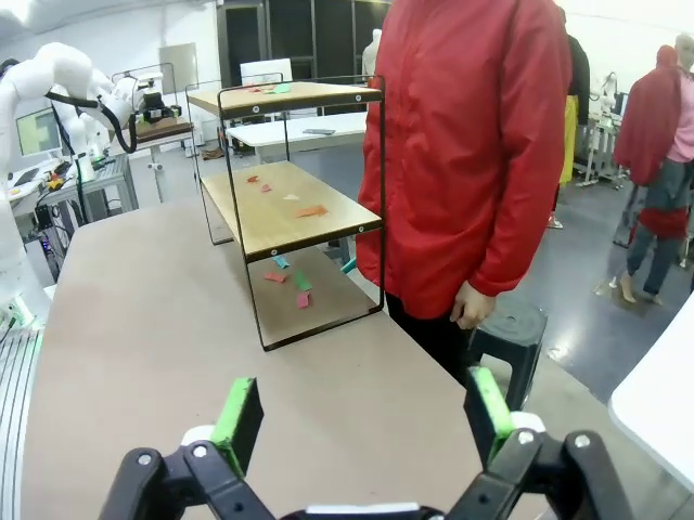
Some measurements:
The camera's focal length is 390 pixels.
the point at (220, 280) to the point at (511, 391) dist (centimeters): 104
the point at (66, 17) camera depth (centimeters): 378
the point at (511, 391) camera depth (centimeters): 123
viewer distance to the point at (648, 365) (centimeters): 47
